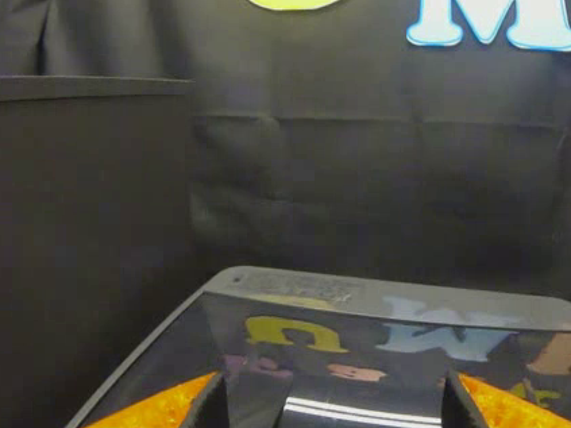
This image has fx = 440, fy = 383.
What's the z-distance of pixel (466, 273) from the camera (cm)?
Depth: 85.7 cm.
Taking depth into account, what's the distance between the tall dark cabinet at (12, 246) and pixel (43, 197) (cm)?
4.1 cm
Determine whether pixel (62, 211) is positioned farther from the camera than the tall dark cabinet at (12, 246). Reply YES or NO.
YES
